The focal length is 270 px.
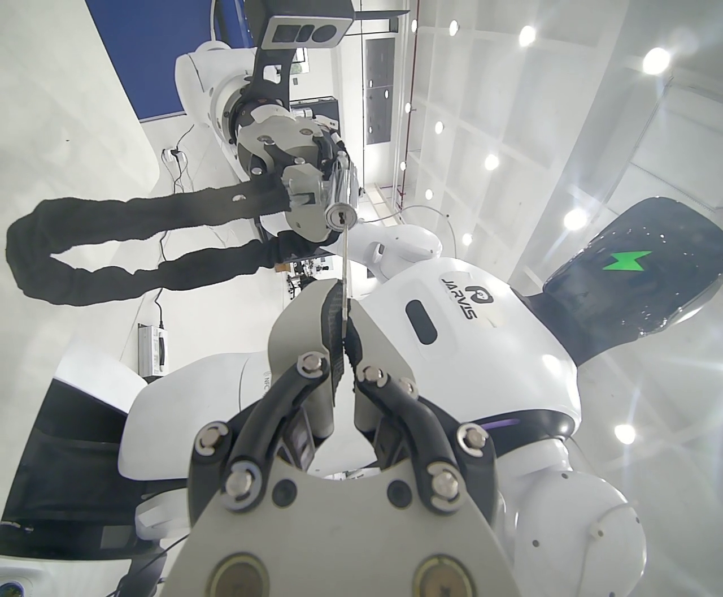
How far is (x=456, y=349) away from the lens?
0.29m

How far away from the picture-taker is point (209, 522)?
51 mm

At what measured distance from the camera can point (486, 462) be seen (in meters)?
0.07

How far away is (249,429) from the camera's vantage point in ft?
0.22

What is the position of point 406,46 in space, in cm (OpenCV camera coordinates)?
(125.6, -527.9, 526.3)

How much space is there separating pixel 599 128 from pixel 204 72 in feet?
15.12

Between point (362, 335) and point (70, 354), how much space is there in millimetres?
765

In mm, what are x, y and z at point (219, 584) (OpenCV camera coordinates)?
(-23, 50, 44)

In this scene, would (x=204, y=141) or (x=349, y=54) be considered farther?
(x=349, y=54)

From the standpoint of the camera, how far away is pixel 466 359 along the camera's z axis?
0.947ft

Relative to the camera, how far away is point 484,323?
302 mm

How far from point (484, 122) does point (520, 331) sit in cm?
564.2

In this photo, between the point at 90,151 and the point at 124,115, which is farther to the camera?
the point at 124,115

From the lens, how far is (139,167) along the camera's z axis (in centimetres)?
49.8

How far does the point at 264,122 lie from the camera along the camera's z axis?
0.733ft

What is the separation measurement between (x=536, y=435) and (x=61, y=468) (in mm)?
863

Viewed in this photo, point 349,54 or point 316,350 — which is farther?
point 349,54
